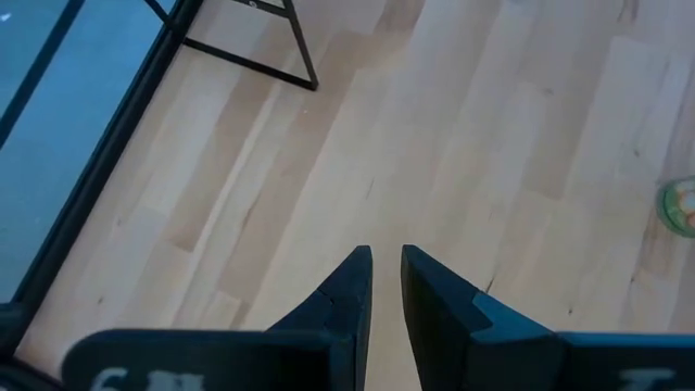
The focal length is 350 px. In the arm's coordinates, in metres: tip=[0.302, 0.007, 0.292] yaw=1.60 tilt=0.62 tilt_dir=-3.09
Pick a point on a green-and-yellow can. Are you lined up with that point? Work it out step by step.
Green-and-yellow can: at (677, 191)
Where the gripper would land if lowered straight down: (364, 287)
Gap right in the picture ≈ 0.332 m
Gap up in the picture ≈ 0.096 m
Picture right, in the arm's axes = (cos(yaw), sin(yaw)) = (cos(1.60), sin(1.60)) = (-0.029, 1.000)
Picture up, in the arm's axes = (-sin(yaw), cos(yaw)) = (-1.000, -0.029)
Move = gap right × picture right + gap up × picture up = 0.332 × (-0.029, 1.000) + 0.096 × (-1.000, -0.029) = (-0.106, 0.329) m
New position = tip + move = (0.302, 0.007) + (-0.106, 0.329) = (0.196, 0.336) m
Distance to move = √((-0.106)² + 0.329²) = 0.346 m
Lined up (within 0.02 m)? 0.346 ≥ 0.02, so no
